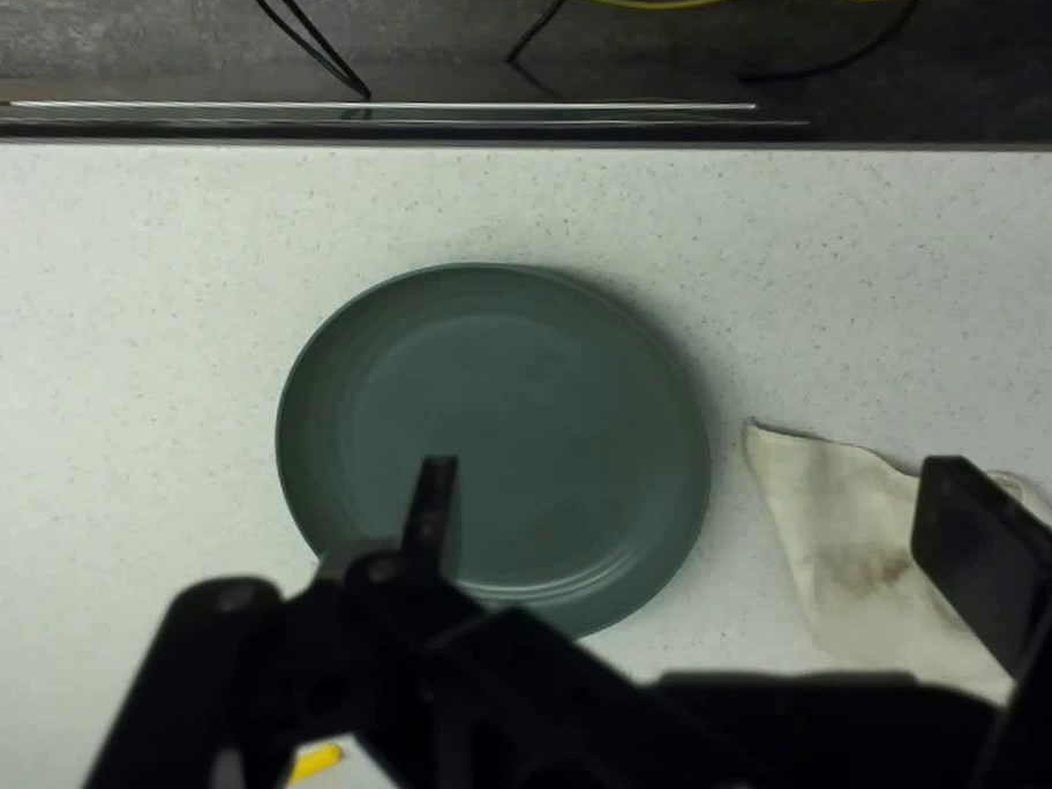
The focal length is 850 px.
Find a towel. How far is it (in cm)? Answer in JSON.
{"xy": [888, 625], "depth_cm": 53.4}
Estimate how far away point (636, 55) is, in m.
1.152
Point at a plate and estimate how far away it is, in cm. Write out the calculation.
Pixel: (478, 363)
Endpoints: (293, 367), (706, 500)
Span in the image = sqrt((706 - 293)**2 + (500 - 367)**2) = 434 px
True span ~ 25.3 cm
Distance from the camera = focal length * true span / span in the image = 850 * 25.3 / 434 = 49.6 cm
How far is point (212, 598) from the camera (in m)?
0.106
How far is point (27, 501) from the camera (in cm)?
59.2
